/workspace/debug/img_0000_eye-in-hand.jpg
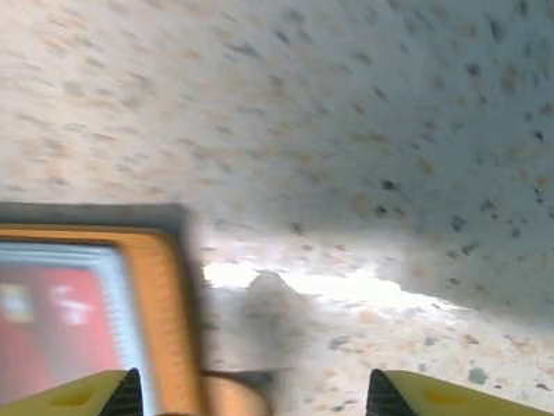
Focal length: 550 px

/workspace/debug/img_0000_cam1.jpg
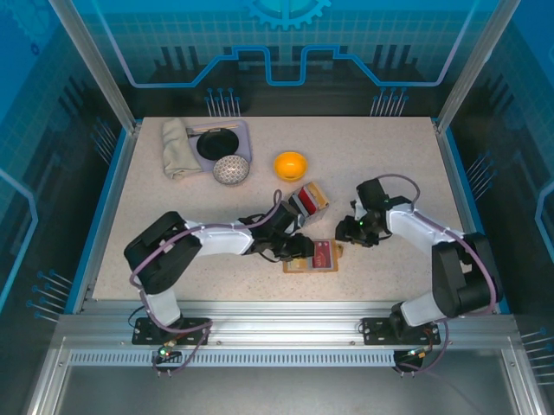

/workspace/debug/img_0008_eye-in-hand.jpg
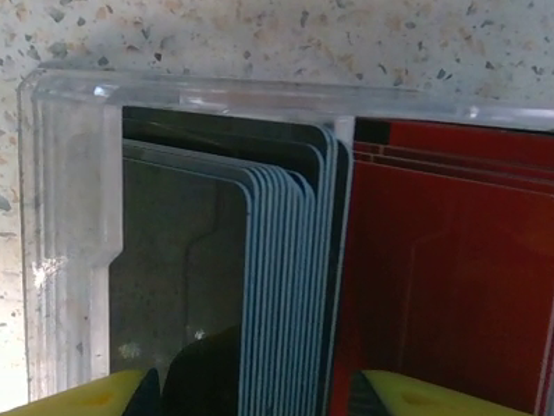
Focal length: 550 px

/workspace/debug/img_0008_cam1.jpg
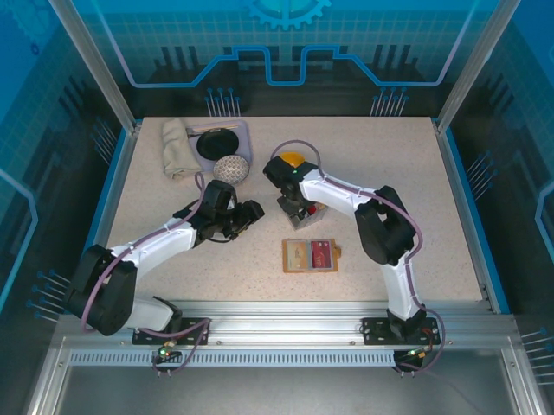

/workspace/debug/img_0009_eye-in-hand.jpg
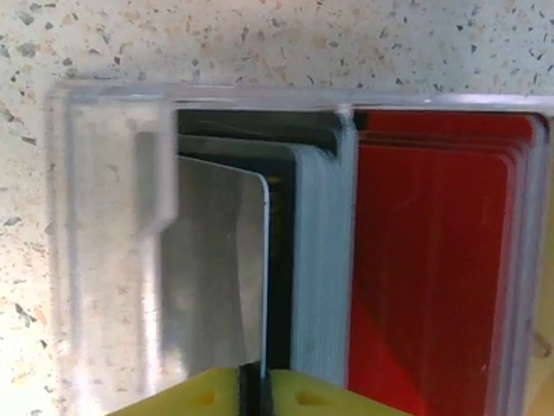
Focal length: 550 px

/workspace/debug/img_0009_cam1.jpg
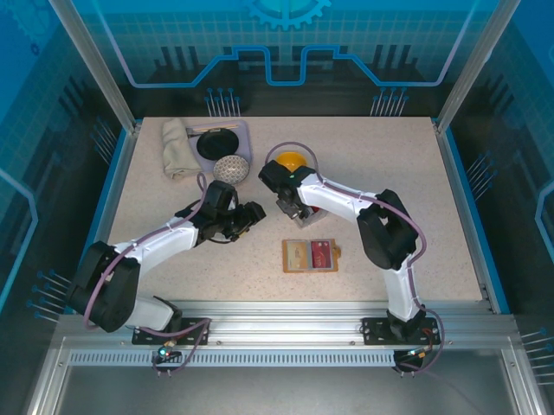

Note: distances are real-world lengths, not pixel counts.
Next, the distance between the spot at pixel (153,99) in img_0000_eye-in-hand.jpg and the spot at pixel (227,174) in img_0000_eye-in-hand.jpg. Just about 22 millimetres.
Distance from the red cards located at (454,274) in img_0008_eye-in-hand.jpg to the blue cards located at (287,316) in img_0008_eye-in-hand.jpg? 26 millimetres
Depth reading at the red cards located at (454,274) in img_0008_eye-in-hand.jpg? Looks like 84 millimetres.
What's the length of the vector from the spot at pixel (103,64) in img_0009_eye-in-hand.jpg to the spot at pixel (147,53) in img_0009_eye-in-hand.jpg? I get 11 millimetres.
